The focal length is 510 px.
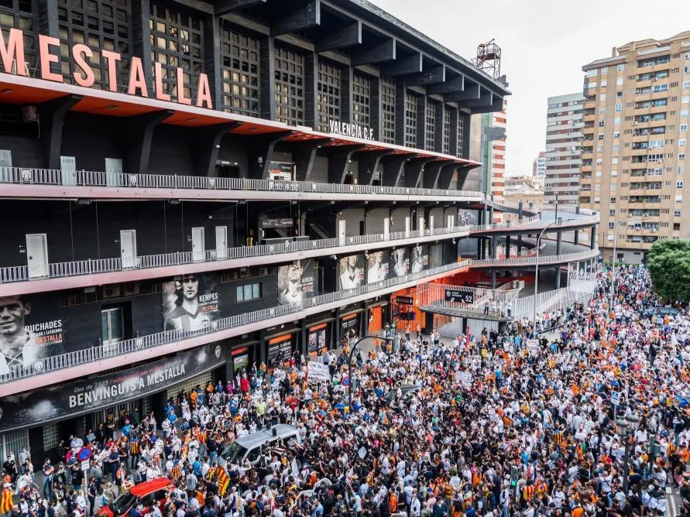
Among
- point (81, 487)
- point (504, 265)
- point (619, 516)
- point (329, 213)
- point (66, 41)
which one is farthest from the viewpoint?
point (504, 265)

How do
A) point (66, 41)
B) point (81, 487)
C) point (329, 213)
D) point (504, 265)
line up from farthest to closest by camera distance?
point (504, 265), point (329, 213), point (66, 41), point (81, 487)

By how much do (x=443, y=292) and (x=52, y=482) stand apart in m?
31.9

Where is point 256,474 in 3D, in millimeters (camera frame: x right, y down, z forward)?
(-3135, 7676, 17887)

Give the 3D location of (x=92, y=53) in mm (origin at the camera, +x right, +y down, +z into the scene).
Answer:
(-11106, -9045, 21972)

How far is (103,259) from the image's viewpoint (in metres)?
21.9

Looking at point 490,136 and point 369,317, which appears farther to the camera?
point 490,136

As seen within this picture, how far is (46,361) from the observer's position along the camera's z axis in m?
19.7

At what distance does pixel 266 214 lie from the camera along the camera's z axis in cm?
3176

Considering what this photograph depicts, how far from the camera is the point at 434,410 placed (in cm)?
2251

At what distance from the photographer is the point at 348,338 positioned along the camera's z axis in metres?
39.5

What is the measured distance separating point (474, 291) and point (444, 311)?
9.36 ft

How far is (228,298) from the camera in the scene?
95.4ft

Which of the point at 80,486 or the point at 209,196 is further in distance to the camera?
the point at 209,196

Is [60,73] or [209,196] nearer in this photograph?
[60,73]

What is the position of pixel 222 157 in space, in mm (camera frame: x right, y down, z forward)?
(-6972, -5756, 28656)

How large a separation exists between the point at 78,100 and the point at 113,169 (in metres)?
4.56

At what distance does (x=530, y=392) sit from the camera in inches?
985

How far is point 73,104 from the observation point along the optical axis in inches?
764

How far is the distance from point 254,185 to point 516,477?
1966cm

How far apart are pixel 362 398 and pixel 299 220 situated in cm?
1445

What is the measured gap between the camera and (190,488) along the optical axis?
664 inches

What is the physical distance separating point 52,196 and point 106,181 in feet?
9.79
